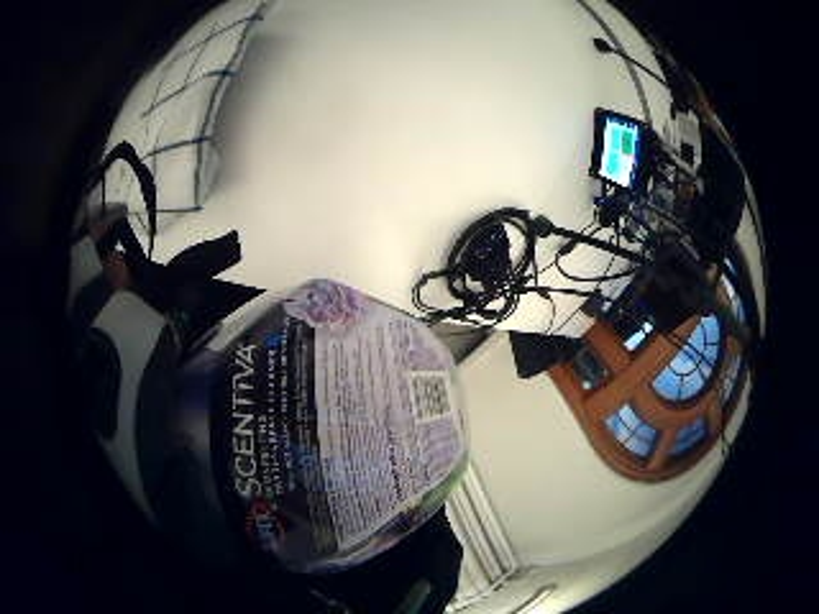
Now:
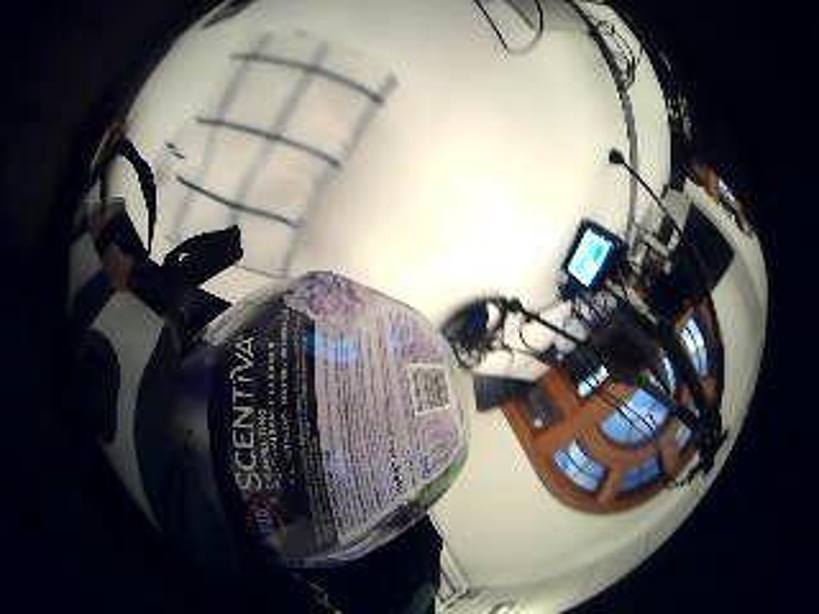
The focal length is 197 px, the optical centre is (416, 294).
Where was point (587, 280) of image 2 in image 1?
[624, 179]
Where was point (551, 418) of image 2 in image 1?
[600, 377]
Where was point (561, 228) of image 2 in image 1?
[571, 110]
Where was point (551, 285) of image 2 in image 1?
[581, 197]
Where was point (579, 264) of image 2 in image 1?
[610, 163]
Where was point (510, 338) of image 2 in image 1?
[546, 279]
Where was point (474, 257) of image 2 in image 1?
[456, 141]
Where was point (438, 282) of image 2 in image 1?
[413, 186]
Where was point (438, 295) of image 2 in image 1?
[420, 207]
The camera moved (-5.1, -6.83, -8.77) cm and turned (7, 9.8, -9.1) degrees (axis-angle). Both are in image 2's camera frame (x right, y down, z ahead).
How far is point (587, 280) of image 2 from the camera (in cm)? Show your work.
In image 1: (624, 179)
Lens distortion: too large to triangulate
Depth ~ 33.2 cm
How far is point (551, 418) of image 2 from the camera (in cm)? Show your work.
In image 1: (600, 377)
Lens distortion: too large to triangulate
Depth ~ 100.1 cm
